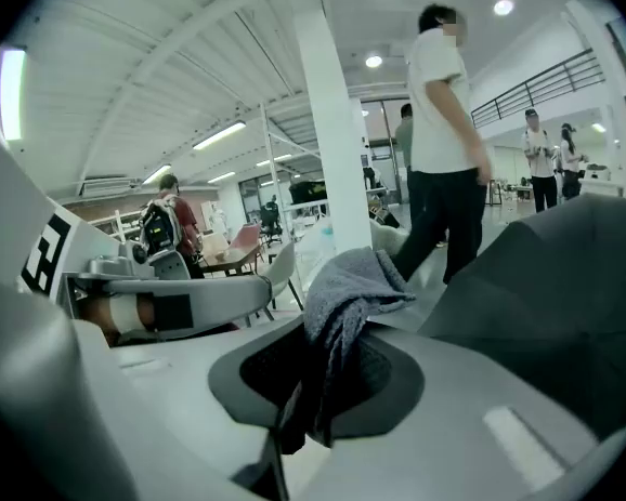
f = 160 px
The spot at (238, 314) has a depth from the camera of 0.09 meters.
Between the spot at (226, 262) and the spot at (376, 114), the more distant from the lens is the spot at (376, 114).
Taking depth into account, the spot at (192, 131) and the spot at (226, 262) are 2.85 meters apart.
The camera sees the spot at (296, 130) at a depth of 1.51 meters.
